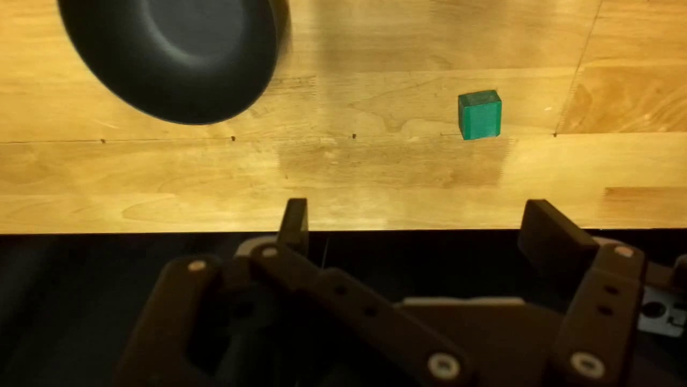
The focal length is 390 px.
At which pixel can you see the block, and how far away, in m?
(481,115), 0.388 m

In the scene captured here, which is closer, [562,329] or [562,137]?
[562,329]

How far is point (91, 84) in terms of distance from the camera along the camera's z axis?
425 millimetres

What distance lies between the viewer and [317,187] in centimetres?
48.9

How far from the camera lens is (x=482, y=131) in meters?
0.397

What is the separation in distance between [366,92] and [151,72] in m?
0.215

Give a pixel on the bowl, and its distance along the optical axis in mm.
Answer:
(185, 69), 398 mm

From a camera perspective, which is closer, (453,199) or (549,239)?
(549,239)

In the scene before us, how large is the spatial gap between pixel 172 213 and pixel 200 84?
206 millimetres

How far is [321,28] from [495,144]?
0.228m

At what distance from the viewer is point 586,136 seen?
43.3cm

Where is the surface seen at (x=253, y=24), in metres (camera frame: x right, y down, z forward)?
(-0.085, -0.158, 0.364)

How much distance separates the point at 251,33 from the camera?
37.0 centimetres

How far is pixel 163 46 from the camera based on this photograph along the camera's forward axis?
39.0 cm

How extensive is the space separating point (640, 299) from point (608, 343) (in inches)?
1.02

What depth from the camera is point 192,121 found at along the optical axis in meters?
0.379

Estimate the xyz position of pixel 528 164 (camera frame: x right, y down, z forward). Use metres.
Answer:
(0.212, -0.035, 0.457)

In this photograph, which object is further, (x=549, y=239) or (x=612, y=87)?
(x=612, y=87)

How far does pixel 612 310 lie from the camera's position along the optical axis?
8.4 centimetres
